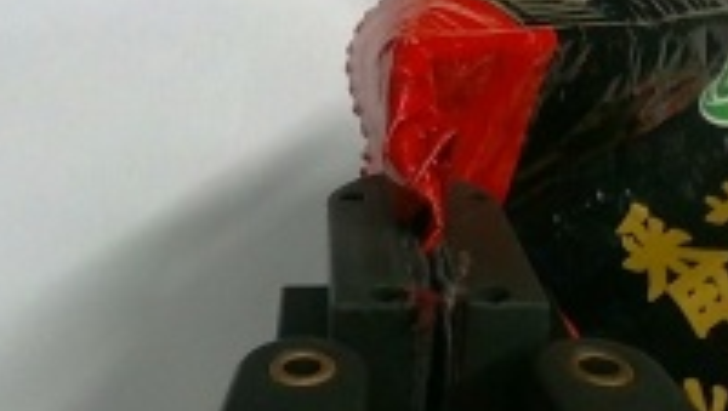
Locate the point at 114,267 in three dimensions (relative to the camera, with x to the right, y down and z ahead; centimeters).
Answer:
(-6.0, 1.5, 18.6)

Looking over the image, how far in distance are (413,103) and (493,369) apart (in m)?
0.036

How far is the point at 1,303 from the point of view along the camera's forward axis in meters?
0.175

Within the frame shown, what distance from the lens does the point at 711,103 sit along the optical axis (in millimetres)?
141

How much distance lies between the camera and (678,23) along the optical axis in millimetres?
121

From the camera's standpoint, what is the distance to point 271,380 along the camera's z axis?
71 millimetres

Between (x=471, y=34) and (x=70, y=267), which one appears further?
(x=70, y=267)

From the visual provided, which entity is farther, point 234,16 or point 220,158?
point 234,16

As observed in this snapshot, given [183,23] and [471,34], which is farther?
[183,23]

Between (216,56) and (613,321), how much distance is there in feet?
0.510

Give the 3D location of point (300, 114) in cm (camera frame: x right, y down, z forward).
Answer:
(-1.8, -2.6, 22.4)

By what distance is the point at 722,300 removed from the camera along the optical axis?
0.379ft

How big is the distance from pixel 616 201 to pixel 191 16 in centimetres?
15.4

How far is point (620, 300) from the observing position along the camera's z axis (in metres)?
0.111

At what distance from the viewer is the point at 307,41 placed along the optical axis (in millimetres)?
241

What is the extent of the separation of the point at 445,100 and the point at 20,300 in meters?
0.122

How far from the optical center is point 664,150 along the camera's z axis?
13.6 centimetres

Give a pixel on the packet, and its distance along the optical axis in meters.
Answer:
(686,220), 0.128 meters
